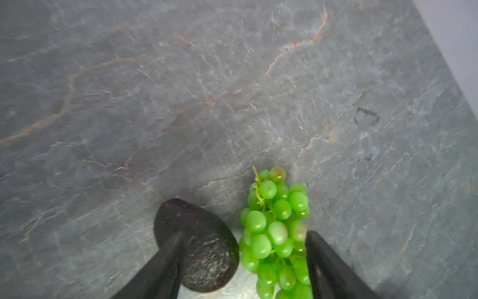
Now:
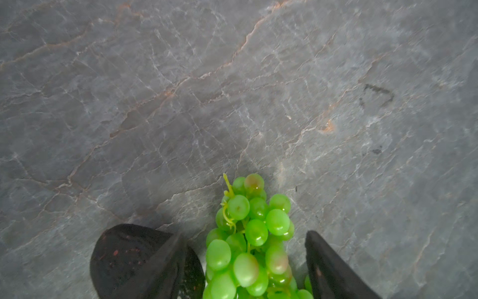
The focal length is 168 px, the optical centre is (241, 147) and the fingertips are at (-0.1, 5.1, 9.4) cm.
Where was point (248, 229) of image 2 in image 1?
[275, 207]
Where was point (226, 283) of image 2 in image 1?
[264, 241]
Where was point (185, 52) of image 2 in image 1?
[224, 73]
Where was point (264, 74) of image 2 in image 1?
[282, 93]
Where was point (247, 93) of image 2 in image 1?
[269, 106]
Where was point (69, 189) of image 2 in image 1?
[125, 171]
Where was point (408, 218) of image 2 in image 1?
[394, 214]
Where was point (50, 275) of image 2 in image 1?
[102, 244]
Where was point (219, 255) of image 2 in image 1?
[258, 220]
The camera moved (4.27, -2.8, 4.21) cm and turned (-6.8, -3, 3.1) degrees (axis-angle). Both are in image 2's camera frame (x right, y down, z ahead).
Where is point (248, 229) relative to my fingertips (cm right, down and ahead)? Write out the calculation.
Same point in image 1: (275, 207)
Lens distortion: small
With the camera's turn undone = (275, 207) rotated by (6.8, 3, -3.1) degrees = (286, 184)
Disparity in y = 184 − 229 = -45 px
Pixels from centre = 184 − 147 = 37 px
Depth = (focal length × move down − pixels from centre × move ahead) / disparity = (168 × (-2.8) − 37 × 4.21) / (-45) = (-470.4 − 155.77) / (-45) = -626.17 / (-45) = 13.9 cm
Right of the camera ≈ 0.6 cm
Down from the camera ≈ 6.4 cm
Offset = (right, down, depth) − fingertips = (0.6, 6.4, 13.9) − (-0.1, 5.1, 9.4) = (0.7, 1.3, 4.5) cm
Between the fingers? no
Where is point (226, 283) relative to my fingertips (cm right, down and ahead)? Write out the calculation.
Same point in image 1: (264, 241)
Lens distortion: small
With the camera's turn undone = (264, 241) rotated by (6.8, 3, -3.1) degrees = (276, 216)
Disparity in y = 216 − 283 = -67 px
Pixels from centre = 216 − 147 = 69 px
Depth = (focal length × move down − pixels from centre × move ahead) / disparity = (168 × (-2.8) − 69 × 4.21) / (-67) = (-470.4 − 290.49) / (-67) = -760.89 / (-67) = 11.4 cm
Right of the camera ≈ -1.0 cm
Down from the camera ≈ 8.7 cm
Offset = (right, down, depth) − fingertips = (-1.0, 8.7, 11.4) − (-0.1, 5.1, 9.4) = (-0.9, 3.6, 2.0) cm
Between the fingers? no
